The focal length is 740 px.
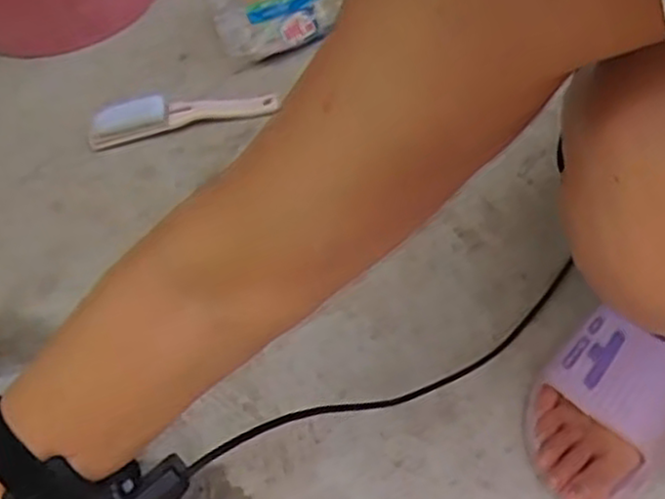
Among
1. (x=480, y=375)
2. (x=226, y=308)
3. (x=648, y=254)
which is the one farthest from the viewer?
(x=480, y=375)

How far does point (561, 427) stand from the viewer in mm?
574

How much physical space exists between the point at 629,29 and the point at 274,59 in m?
0.744

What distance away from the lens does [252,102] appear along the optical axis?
0.867 metres

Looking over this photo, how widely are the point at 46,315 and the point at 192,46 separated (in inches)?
15.56

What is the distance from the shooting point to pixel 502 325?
0.672 metres

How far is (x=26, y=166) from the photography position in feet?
2.779

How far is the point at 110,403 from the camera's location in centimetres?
35.4

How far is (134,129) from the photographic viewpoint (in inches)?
33.35

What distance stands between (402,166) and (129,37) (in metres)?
0.810

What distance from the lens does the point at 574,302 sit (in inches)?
26.10

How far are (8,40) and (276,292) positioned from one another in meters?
0.921

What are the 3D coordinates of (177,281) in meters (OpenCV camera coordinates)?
(-0.068, 0.014, 0.327)

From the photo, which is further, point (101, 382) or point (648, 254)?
point (101, 382)

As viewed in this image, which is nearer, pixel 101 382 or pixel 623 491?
pixel 101 382

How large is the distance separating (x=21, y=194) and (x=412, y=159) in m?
0.693

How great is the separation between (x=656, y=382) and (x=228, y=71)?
0.622 metres

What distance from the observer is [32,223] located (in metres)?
0.810

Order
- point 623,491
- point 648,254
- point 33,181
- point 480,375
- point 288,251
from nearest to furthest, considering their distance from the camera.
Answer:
1. point 648,254
2. point 288,251
3. point 623,491
4. point 480,375
5. point 33,181

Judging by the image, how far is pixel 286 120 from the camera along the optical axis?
11.12 inches

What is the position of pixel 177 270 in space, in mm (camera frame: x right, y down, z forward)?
(-67, 9, 324)

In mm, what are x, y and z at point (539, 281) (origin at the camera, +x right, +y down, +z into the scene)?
(196, 30, 687)

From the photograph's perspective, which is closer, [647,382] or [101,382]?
[101,382]
